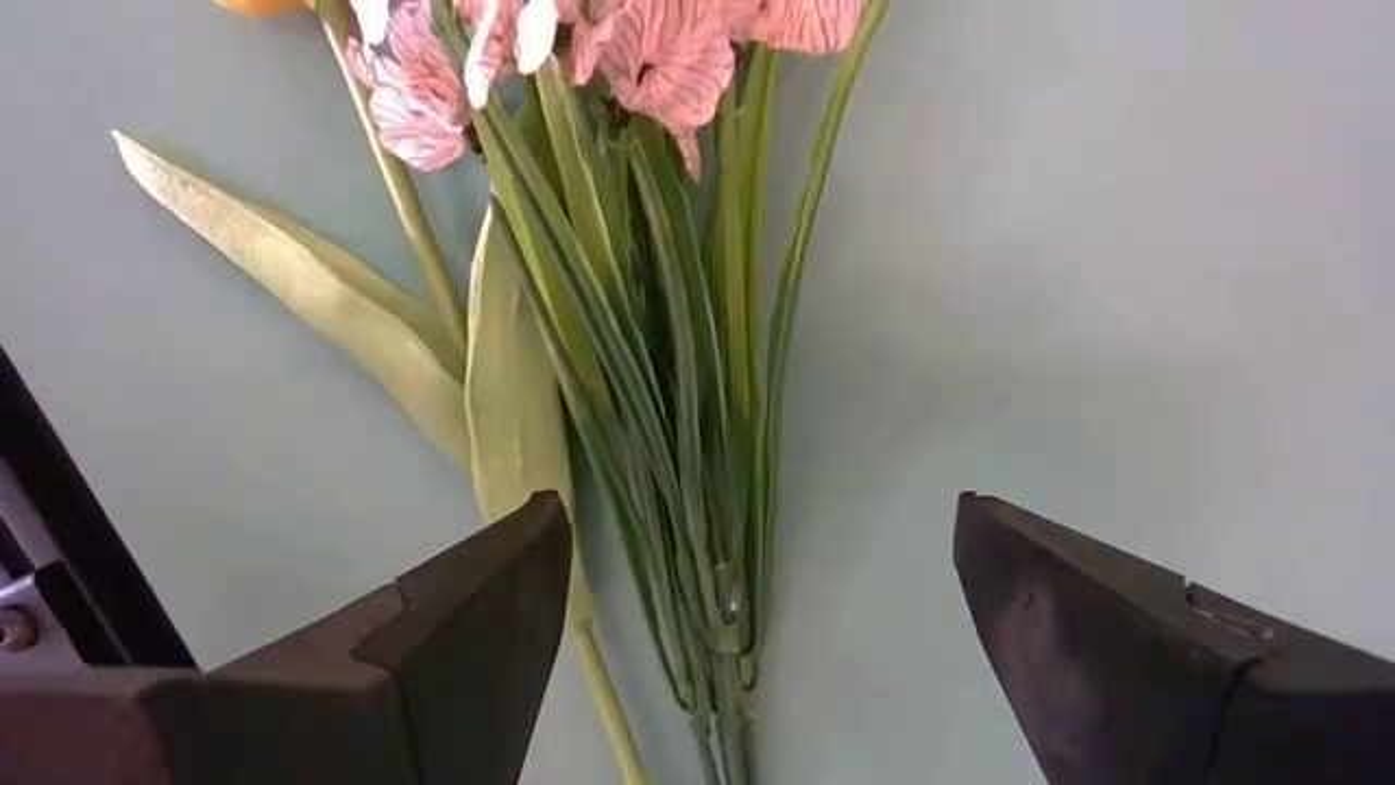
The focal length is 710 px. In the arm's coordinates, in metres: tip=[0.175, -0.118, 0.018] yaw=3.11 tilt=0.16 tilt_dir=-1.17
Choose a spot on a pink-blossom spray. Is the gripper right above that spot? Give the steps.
Pink-blossom spray: at (657, 371)
Where the gripper would land: (767, 482)
Gap right in the picture ≈ -0.019 m
Gap up in the picture ≈ 0.020 m
Picture right, in the arm's axes = (cos(yaw), sin(yaw)) = (cos(3.11), sin(3.11)) = (-1.000, 0.032)
Picture up, in the arm's axes = (-sin(yaw), cos(yaw)) = (-0.032, -1.000)
Move = gap right × picture right + gap up × picture up = -0.019 × (-1.000, 0.032) + 0.020 × (-0.032, -1.000) = (0.018, -0.021) m
New position = tip + move = (0.175, -0.118) + (0.018, -0.021) = (0.193, -0.139) m
Distance to move = √(0.018² + (-0.021)²) = 0.028 m
Lined up (within 0.02 m)? 0.028 ≥ 0.02, so no
